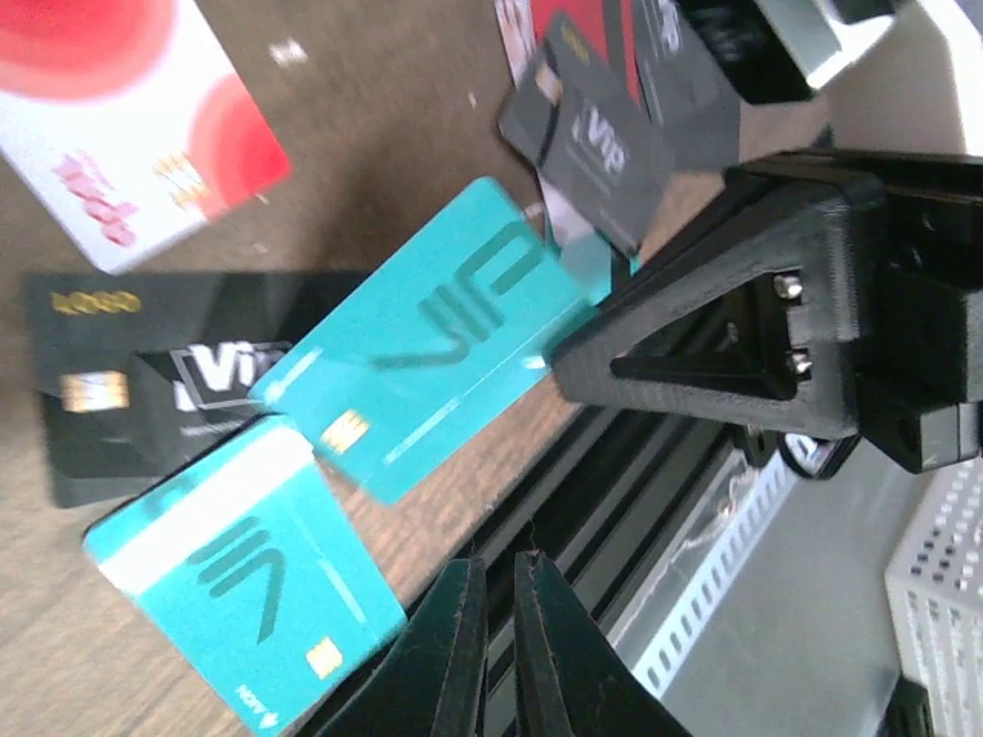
(1) The teal card at pixel x=243, y=559 is fixed in place; which horizontal direction should the black Vip card at pixel x=572, y=118 be shifted to reach it? Answer in JSON.
Solution: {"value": "left"}
(2) Which direction in the image, down or up, should the black Vip card at pixel x=572, y=118 be moved toward the teal card at pixel x=243, y=559? Answer in JSON.
Solution: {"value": "down"}
